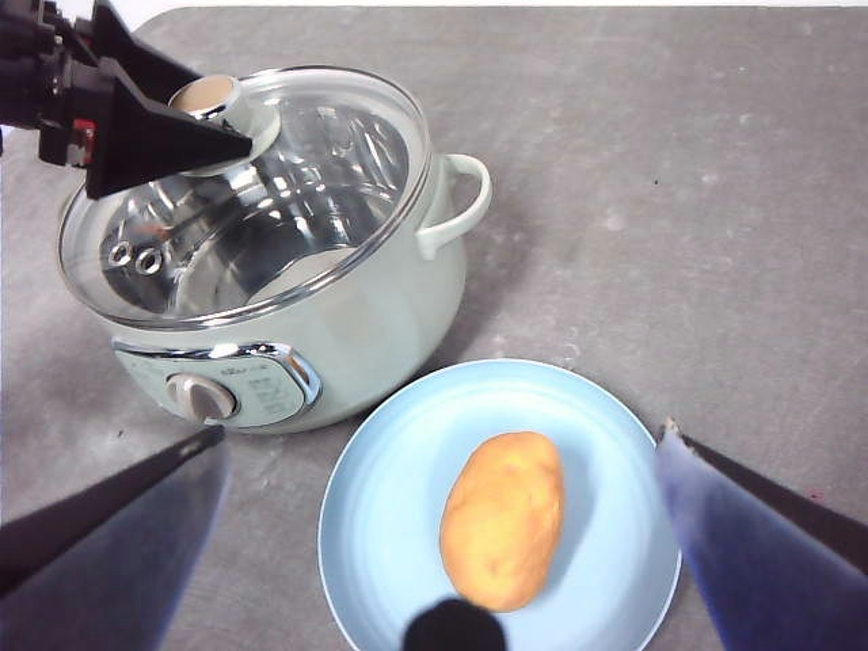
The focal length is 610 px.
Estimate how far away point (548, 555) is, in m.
0.314
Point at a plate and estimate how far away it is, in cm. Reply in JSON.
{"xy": [604, 597], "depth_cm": 32.6}
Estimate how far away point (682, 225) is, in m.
0.478
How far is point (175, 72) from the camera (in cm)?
36.2
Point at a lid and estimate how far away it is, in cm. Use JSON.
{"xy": [214, 244], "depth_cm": 48.0}
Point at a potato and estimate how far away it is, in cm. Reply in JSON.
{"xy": [502, 521], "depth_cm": 30.3}
